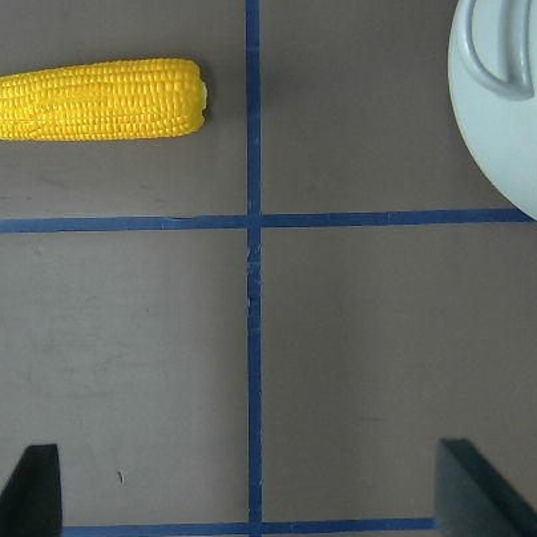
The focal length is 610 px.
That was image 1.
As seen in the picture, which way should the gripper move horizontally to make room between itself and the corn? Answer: right
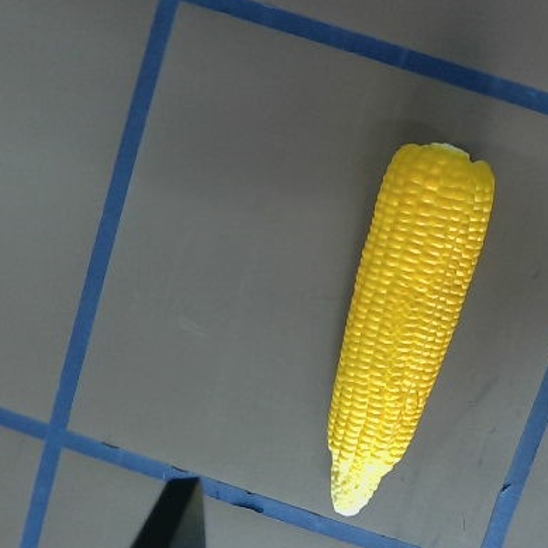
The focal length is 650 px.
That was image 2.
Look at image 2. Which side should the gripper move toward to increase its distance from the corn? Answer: left
